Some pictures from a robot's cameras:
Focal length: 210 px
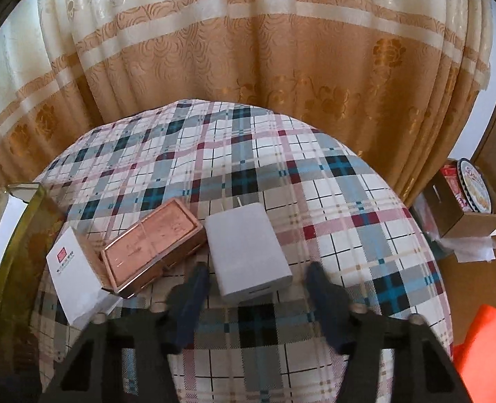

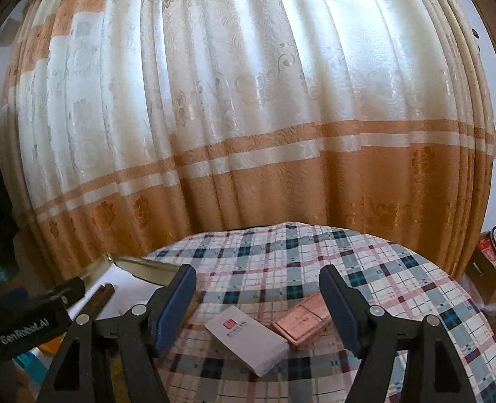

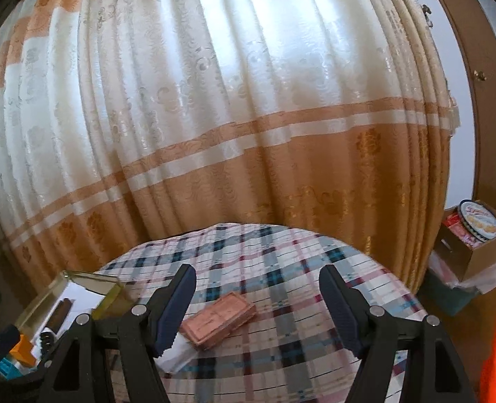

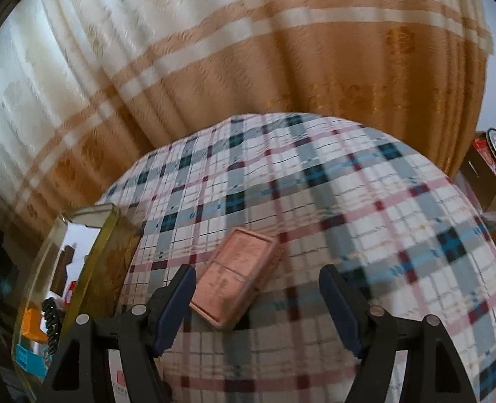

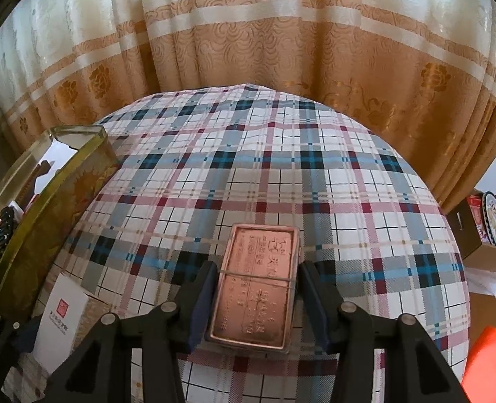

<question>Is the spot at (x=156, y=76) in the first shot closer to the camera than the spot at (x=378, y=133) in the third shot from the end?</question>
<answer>Yes</answer>
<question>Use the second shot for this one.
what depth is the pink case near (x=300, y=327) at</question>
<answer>Approx. 16.9 cm</answer>
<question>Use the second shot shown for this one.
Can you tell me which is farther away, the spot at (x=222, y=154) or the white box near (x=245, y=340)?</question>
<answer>The spot at (x=222, y=154)</answer>
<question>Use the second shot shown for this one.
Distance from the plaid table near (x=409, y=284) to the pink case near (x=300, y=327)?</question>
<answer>Approx. 14.2 cm</answer>
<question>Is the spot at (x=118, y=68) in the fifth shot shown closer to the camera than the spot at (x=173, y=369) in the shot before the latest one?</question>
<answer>No</answer>
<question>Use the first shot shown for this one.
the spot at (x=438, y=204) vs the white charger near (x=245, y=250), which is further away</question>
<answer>The spot at (x=438, y=204)</answer>
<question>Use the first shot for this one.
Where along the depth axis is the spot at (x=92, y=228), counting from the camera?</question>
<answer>Approx. 15.9 cm</answer>
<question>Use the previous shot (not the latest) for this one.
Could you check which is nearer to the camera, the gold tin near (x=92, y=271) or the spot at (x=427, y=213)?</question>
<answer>The spot at (x=427, y=213)</answer>
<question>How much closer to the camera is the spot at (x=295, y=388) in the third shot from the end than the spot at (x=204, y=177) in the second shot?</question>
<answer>35.2 cm</answer>
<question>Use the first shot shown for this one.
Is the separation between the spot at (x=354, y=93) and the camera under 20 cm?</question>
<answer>No</answer>
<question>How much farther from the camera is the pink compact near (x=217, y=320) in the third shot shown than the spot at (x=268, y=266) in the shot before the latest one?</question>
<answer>4.6 cm</answer>
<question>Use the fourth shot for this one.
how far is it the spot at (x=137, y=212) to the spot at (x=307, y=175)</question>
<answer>Approx. 22.3 cm</answer>
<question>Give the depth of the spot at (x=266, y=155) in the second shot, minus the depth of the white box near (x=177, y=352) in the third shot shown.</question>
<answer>27.0 cm</answer>
